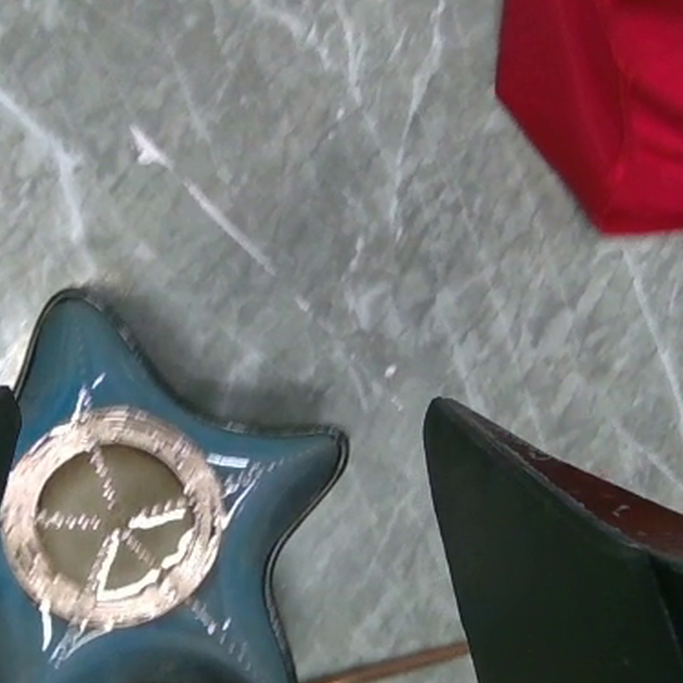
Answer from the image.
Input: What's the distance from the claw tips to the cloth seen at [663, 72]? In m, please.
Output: That's about 0.341 m.
